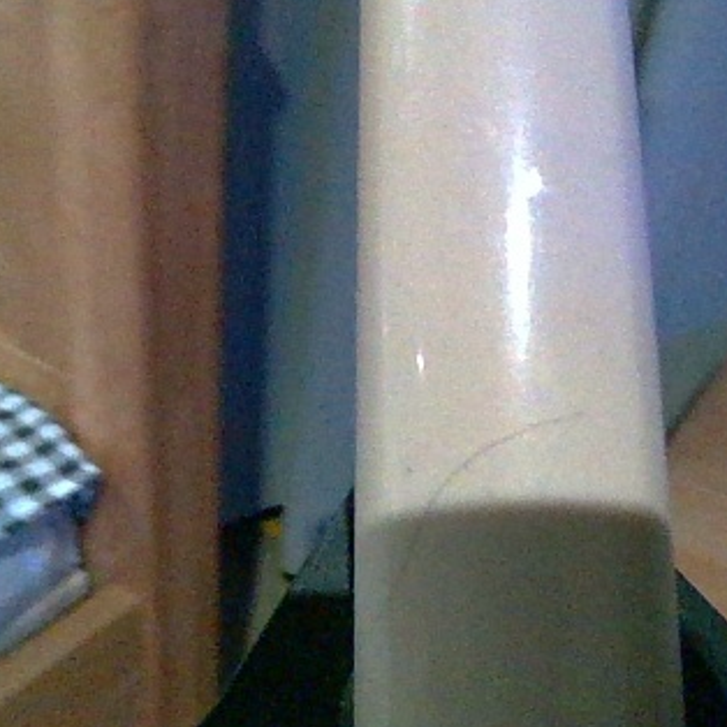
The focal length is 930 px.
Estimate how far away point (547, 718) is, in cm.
6.4
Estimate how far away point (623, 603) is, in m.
0.07
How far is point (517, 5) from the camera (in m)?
0.08
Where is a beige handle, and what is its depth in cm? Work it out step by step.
Pixel: (508, 188)
Endpoints: (359, 285), (648, 274)
Apparent span = sqrt((648 - 359)^2 + (285 - 274)^2) = 289 px
Real span ≈ 2.4 cm
Depth = focal length * real span / apparent span = 930 * 2.4 / 289 = 7.7 cm
